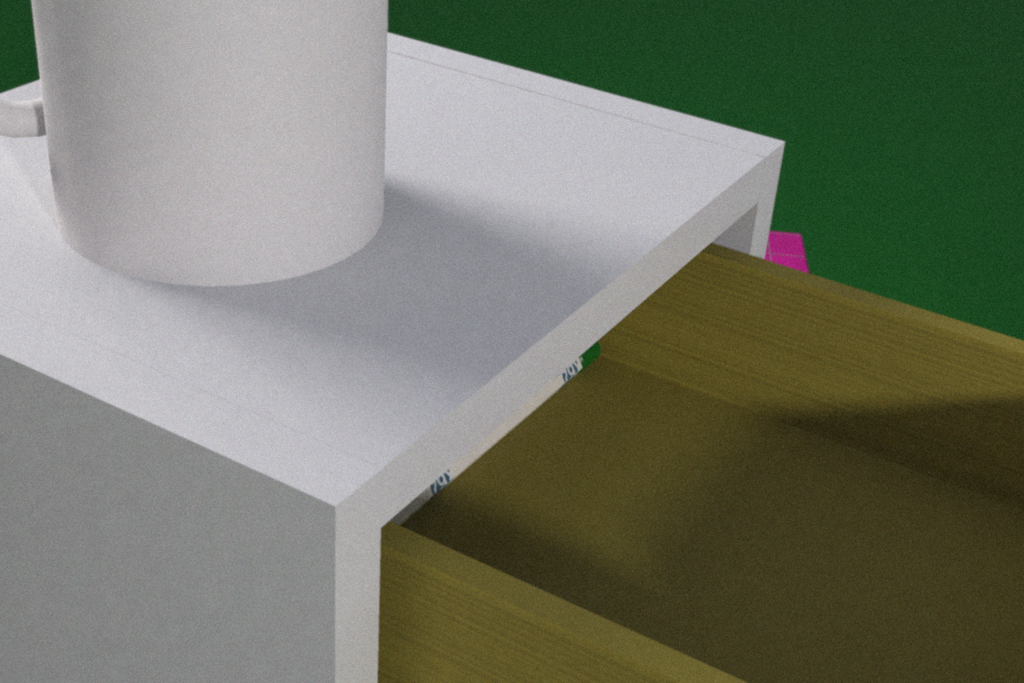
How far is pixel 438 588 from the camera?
1.047 ft

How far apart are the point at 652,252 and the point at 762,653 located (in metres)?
0.113

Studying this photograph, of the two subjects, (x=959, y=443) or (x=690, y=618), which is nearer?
(x=690, y=618)

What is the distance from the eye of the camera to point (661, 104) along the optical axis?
12.575 ft

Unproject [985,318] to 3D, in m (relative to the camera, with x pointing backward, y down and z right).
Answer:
(-2.914, -0.047, 0.973)

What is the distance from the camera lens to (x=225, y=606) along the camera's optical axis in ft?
1.052

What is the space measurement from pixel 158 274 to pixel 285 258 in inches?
1.27

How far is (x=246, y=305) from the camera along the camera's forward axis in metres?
0.353

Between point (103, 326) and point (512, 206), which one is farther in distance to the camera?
point (512, 206)

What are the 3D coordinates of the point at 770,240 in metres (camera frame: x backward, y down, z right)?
(-1.400, -0.100, 0.256)

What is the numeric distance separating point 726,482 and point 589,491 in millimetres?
44

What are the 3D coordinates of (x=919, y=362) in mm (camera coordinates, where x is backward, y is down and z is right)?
(-436, 7, 125)

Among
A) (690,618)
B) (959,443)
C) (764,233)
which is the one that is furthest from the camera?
(764,233)

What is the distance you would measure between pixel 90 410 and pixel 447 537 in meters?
0.126

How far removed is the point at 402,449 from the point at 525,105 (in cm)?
20.6

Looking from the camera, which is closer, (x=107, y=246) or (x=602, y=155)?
(x=107, y=246)

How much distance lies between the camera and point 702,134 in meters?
0.467

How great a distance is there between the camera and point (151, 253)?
35.6 cm

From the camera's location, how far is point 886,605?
395mm

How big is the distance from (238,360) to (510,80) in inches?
7.99

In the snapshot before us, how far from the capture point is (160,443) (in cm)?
30.8

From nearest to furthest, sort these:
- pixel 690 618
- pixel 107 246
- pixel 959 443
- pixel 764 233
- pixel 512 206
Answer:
1. pixel 107 246
2. pixel 690 618
3. pixel 512 206
4. pixel 959 443
5. pixel 764 233

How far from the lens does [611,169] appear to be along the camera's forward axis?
43.9 cm
